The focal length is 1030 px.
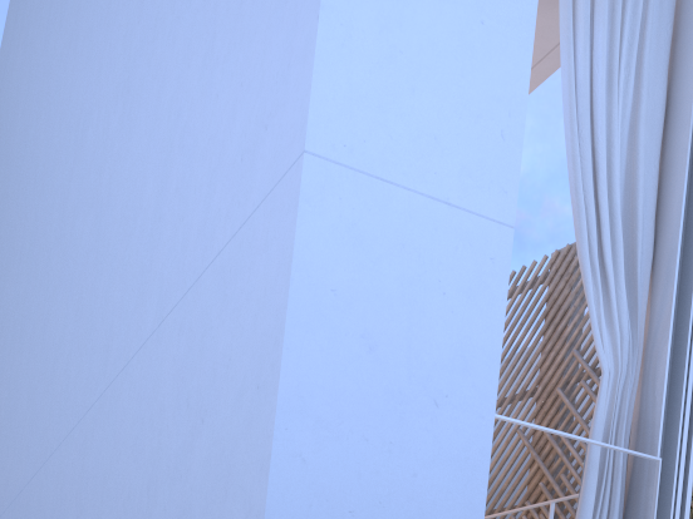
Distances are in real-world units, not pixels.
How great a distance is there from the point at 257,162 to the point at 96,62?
134 centimetres

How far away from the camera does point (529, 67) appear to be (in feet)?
3.30

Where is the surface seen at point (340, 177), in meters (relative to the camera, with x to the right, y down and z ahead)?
(0.00, -0.06, 0.89)

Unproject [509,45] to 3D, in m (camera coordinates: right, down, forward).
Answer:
(0.14, -0.16, 1.00)

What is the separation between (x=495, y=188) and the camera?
0.95 m

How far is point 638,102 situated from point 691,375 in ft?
3.04

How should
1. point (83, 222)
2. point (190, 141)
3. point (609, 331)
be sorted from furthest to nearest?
point (609, 331)
point (83, 222)
point (190, 141)

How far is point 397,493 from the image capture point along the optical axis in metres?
0.82

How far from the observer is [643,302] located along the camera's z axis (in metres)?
3.65

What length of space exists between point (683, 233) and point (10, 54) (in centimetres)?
318

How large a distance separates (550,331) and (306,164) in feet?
21.1

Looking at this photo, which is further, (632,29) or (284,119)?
(632,29)

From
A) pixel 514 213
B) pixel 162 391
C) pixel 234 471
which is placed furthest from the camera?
pixel 162 391

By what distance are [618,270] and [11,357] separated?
75.7 inches

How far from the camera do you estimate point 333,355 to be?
840mm

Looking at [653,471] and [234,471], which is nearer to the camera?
[234,471]

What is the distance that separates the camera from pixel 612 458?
11.1 ft

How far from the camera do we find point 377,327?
34.0 inches

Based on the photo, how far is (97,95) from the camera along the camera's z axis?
2.17 meters

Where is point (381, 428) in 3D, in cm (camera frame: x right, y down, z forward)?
(3, 12, 84)

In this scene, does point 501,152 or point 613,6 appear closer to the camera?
point 501,152

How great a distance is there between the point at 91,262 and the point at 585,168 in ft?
7.14

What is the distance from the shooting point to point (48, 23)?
139 inches
